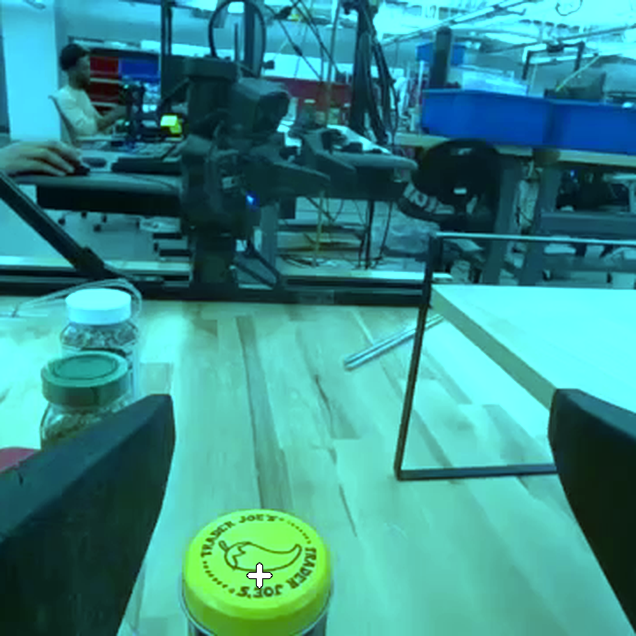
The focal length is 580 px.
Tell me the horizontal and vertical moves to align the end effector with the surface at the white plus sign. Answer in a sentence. The sideways and vertical offset from the gripper's axis to the surface at the white plus sign is 2.7 cm to the left and 8.3 cm down.
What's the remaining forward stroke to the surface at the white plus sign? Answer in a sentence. Ignoring sideways offset, the surface at the white plus sign is ahead of the fingertips along the tool axis by 4.5 cm.
